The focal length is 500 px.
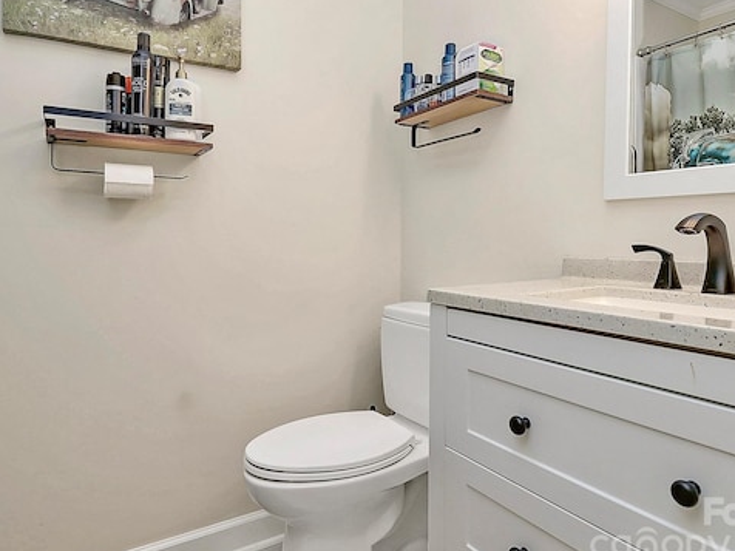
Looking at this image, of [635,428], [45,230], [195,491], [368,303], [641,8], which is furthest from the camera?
[368,303]

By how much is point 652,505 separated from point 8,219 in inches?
64.1

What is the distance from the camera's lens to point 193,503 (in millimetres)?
1712

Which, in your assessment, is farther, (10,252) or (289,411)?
(289,411)

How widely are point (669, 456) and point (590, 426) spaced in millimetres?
118

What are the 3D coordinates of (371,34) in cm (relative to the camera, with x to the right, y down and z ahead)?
(2, -96, 196)

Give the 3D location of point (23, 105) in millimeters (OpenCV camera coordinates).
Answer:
(-966, -479, 1391)

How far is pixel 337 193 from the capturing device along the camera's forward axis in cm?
192

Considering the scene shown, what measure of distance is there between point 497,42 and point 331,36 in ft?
2.13

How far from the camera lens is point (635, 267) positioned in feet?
3.97

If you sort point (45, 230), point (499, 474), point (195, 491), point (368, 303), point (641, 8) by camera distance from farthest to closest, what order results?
point (368, 303) → point (195, 491) → point (45, 230) → point (641, 8) → point (499, 474)

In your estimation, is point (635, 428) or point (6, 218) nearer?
point (635, 428)

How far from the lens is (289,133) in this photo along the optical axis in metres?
1.80

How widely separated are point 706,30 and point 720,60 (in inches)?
3.4

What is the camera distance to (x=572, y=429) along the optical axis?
82 centimetres

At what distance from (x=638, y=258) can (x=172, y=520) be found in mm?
1616

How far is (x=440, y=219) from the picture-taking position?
1.85m

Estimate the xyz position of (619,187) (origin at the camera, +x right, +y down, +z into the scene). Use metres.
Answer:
(0.63, -0.22, 1.24)

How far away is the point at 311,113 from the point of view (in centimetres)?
184

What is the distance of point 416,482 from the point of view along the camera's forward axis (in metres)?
1.62

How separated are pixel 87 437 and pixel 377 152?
4.62ft

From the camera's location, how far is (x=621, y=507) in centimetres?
75
